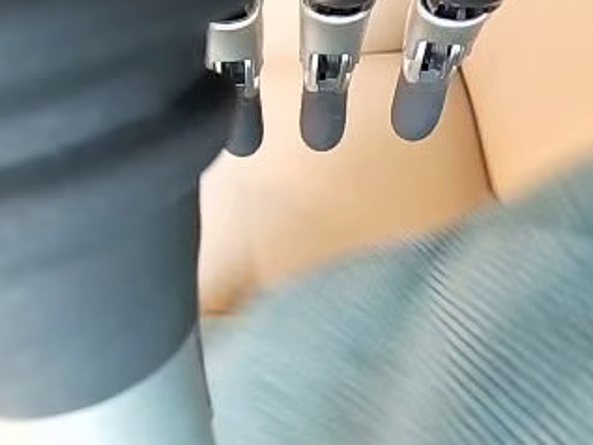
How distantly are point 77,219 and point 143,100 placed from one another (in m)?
0.013

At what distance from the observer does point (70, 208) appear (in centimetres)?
5.2

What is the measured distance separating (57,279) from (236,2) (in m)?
0.035

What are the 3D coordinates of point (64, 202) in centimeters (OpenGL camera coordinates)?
(-2.1, 0.2, -5.2)

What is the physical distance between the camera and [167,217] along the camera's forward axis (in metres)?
0.061

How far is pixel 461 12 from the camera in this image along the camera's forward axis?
12.6 centimetres

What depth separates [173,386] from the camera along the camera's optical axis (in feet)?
0.239

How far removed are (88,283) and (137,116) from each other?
0.018 meters

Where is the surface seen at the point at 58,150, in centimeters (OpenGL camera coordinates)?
(-2.1, 0.6, -5.0)

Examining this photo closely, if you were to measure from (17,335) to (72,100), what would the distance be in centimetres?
2.5

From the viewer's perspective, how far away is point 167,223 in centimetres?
6.1

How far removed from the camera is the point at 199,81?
2.33 inches

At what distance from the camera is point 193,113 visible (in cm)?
5.9

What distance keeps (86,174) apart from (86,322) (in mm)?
17

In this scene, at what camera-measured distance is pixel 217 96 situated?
62 millimetres

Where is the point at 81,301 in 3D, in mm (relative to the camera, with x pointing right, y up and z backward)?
(-22, -8, -58)

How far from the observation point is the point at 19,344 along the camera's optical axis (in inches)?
2.31

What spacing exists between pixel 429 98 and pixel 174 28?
0.113 m
